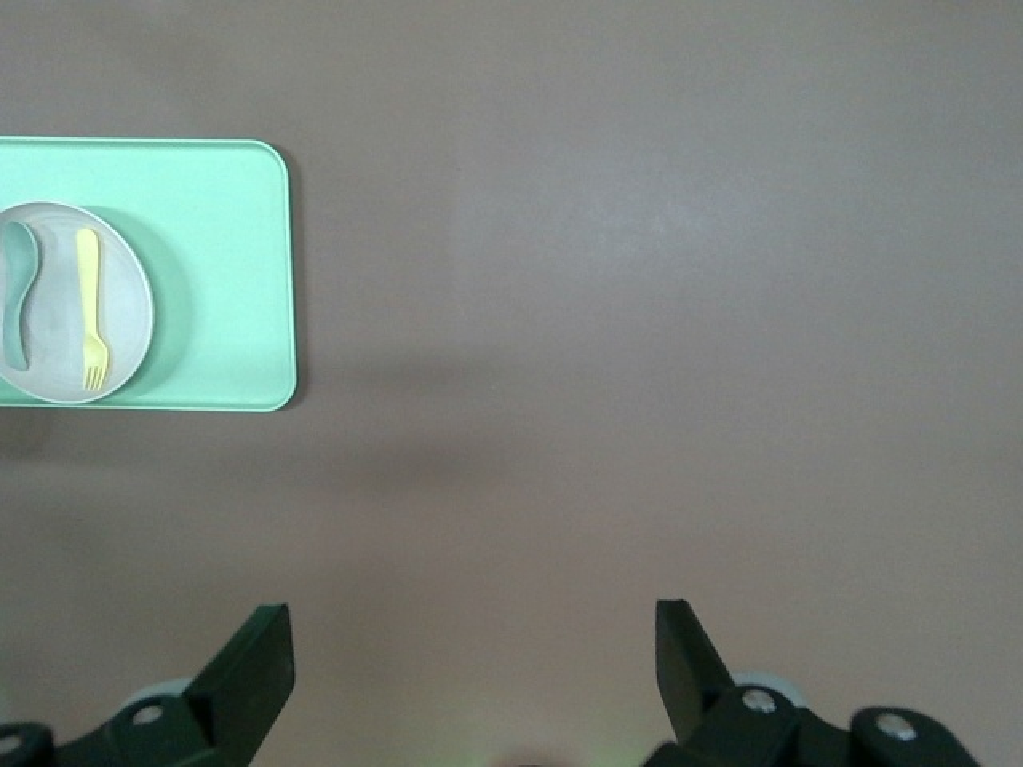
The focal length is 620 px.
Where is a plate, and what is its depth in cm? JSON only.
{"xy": [120, 312], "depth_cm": 61.9}
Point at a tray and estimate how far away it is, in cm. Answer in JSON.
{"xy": [226, 272], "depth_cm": 61.5}
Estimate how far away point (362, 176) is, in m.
0.60
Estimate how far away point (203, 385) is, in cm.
63.3
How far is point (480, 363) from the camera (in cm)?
62.5
